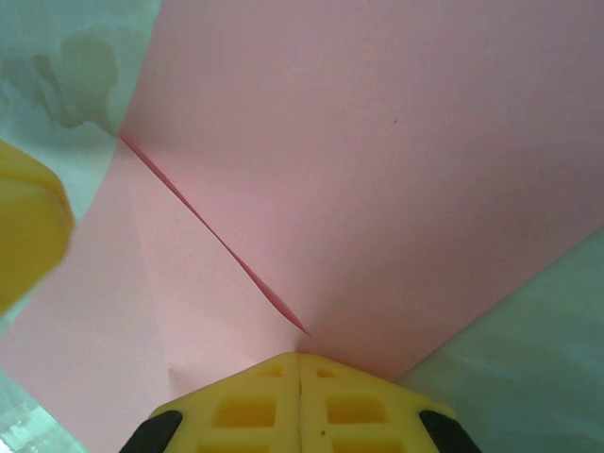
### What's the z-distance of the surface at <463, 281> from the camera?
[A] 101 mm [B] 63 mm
B

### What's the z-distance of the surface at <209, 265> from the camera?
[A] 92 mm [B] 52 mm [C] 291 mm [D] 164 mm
A

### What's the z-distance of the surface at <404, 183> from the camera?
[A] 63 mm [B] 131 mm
A

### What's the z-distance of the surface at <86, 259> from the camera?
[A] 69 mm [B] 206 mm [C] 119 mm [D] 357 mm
C

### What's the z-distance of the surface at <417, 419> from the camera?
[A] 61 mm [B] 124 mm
A

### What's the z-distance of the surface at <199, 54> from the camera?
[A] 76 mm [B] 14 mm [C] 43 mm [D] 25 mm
A

